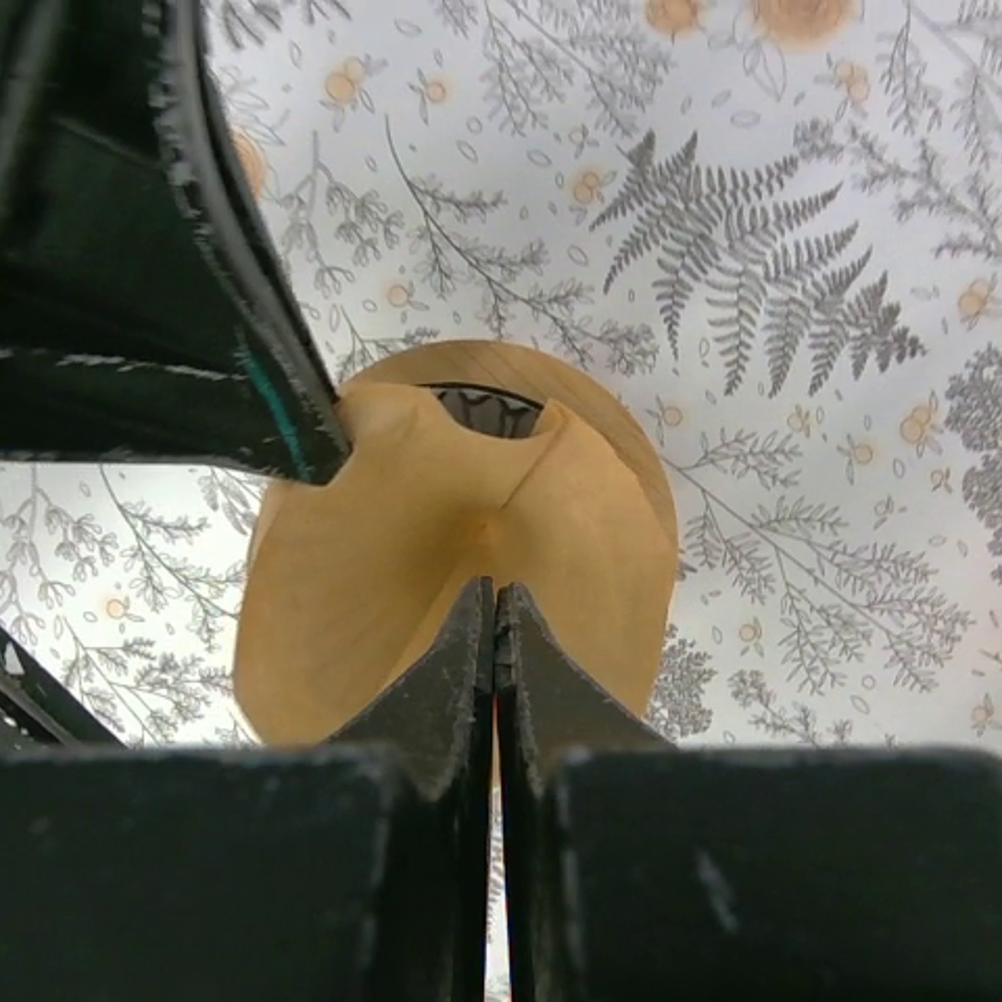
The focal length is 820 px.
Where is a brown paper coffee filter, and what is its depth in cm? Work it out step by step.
Location: (364, 558)
Edge pixels: (252, 549), (666, 608)
Apparent size = sqrt((666 - 252)^2 + (608 - 549)^2) = 418 px
True size ≈ 9.2 cm
Distance from the camera = focal length * true size / apparent size = 820 * 9.2 / 418 = 18.0 cm
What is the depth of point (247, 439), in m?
0.165
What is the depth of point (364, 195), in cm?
36.5
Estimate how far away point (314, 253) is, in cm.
36.9
